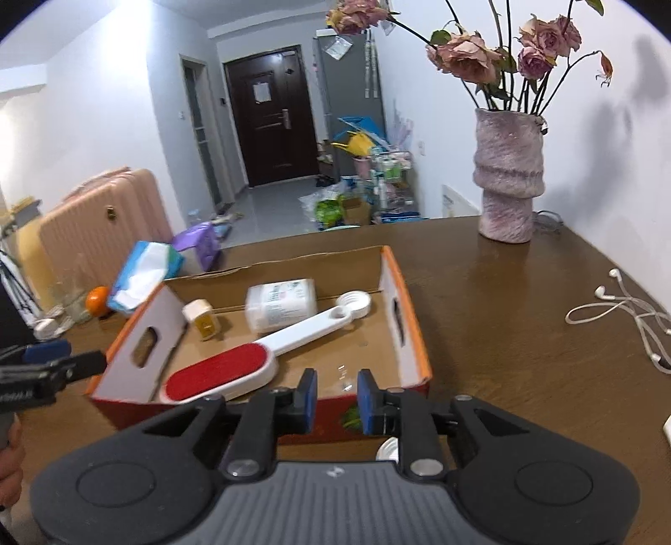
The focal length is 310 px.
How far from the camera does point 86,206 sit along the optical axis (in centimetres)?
43.6

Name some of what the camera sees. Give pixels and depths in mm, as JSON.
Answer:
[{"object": "white cap", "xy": [355, 302], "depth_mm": 390}, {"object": "cream plug adapter", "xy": [201, 318], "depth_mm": 380}, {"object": "white bottle", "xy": [281, 303], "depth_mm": 367}]

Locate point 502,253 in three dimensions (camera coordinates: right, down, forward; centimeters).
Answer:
(28.5, -8.6, 48.1)

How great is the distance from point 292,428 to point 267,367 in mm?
226

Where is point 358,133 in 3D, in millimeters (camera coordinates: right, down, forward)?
(182, -1448, 2387)

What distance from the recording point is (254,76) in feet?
11.744

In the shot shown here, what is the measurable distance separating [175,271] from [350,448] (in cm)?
39.1

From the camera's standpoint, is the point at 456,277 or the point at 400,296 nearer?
the point at 400,296

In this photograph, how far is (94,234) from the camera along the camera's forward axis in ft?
1.544

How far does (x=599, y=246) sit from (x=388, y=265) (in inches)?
18.80

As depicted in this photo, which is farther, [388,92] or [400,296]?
[388,92]

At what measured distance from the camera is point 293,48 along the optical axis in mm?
3360

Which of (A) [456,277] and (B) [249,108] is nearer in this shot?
(A) [456,277]

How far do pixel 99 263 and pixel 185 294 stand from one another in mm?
288

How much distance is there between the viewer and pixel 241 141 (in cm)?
415.2

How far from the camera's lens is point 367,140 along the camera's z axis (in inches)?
92.59

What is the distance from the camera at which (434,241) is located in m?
0.543

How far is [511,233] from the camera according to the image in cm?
48.9
